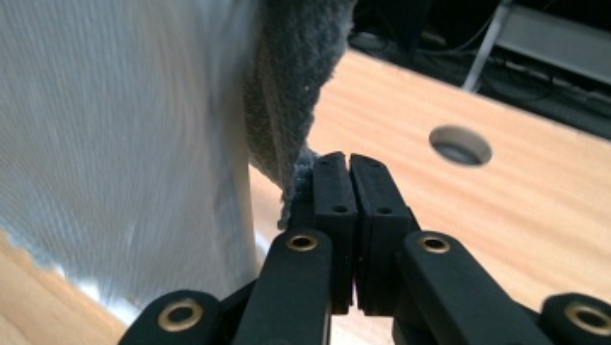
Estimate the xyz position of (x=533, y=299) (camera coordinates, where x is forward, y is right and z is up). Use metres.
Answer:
(0.199, 0.126, -0.070)

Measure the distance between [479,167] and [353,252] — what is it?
228mm

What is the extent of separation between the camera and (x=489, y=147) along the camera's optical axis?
293mm

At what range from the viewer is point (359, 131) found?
0.965ft

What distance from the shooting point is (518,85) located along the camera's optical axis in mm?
1620

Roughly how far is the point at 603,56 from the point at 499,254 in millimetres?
1371

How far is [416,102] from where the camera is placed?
33.0cm

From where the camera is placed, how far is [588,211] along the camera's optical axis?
248 millimetres

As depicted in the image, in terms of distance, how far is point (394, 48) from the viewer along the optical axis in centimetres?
180.4

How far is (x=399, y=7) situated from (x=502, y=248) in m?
1.538

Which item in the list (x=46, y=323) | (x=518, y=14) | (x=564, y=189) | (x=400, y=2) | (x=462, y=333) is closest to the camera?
(x=462, y=333)

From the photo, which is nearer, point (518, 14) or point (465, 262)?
point (465, 262)

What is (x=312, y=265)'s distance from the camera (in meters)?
0.065

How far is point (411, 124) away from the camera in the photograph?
306mm

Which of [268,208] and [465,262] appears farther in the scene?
[268,208]

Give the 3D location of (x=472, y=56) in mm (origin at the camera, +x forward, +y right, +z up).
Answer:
(1706, 783, 543)

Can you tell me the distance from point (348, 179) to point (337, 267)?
0.085 ft

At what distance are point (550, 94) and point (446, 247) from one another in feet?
6.178

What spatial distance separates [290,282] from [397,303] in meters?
0.030

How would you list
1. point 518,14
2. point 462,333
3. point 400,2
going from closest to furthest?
point 462,333
point 518,14
point 400,2

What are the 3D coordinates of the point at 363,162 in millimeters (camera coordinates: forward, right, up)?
(110, 17, 3)

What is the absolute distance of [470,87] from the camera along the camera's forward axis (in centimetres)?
146.5

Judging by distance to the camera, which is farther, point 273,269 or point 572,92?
point 572,92
